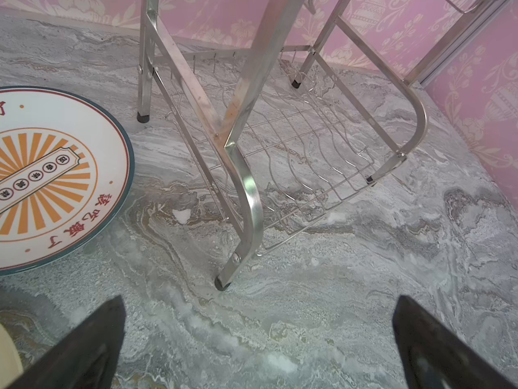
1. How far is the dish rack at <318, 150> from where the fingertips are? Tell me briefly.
roughly 406 mm
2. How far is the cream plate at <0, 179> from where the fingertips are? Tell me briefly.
roughly 311 mm
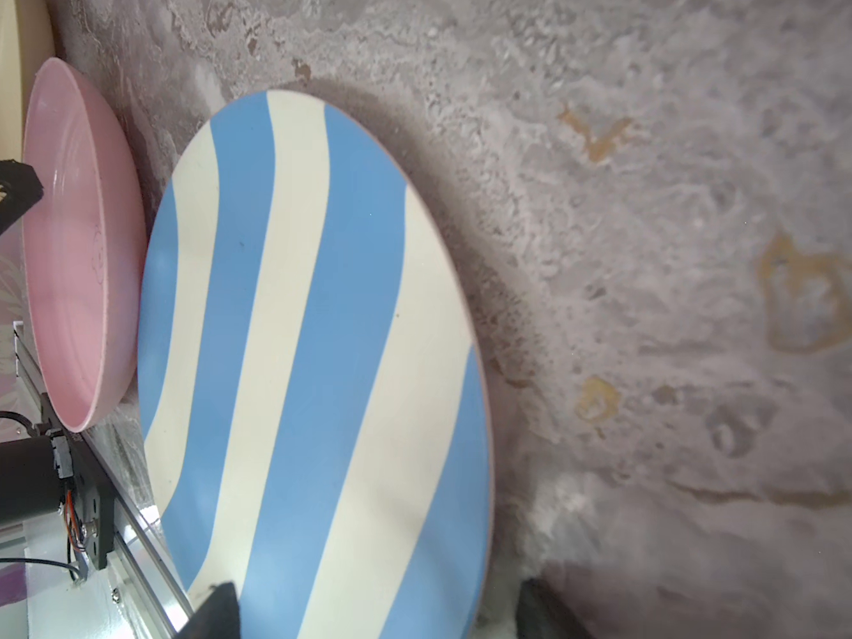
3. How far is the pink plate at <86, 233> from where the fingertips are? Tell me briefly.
roughly 309 mm
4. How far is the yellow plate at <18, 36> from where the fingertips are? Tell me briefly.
roughly 391 mm
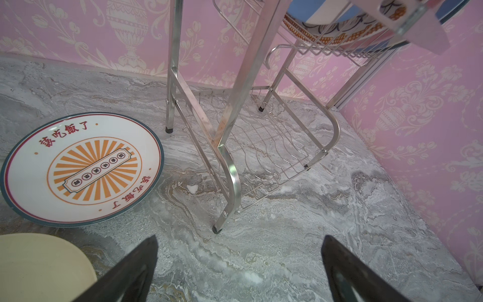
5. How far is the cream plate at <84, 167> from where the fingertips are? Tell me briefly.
roughly 316 mm
